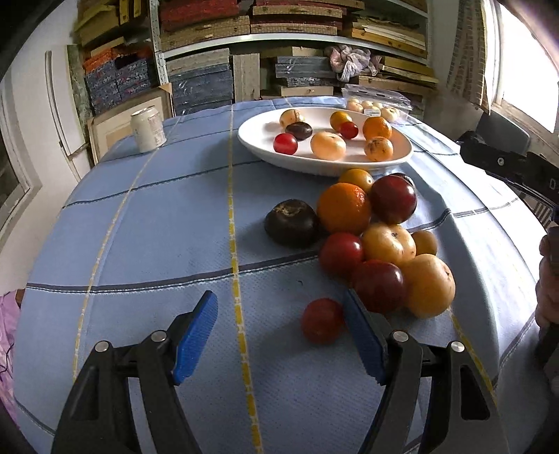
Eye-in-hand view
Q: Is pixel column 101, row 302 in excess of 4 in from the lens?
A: yep
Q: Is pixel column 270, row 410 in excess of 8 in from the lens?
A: nope
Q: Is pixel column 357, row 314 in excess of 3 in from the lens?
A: yep
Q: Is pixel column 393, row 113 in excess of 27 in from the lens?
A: nope
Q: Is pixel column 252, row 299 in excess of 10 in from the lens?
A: nope
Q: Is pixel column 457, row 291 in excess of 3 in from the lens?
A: yep
